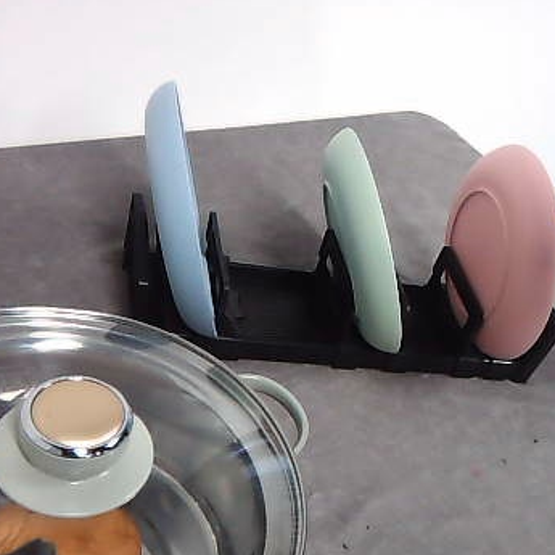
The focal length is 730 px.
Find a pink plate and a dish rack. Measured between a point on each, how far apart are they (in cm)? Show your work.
Pink plate: pixel (502, 226), depth ≈ 63.8 cm
Dish rack: pixel (277, 314), depth ≈ 70.1 cm
Gap in the image plane ≈ 21.4 cm
Depth gap = 70.1 − 63.8 = 6.3 cm
Distance = √(gap in the image plane² + depth gap²) = √(21.4² + 6.3²) = 22.3 cm
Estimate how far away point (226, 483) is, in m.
0.449
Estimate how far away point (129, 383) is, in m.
0.441
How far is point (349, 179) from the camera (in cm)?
56.7
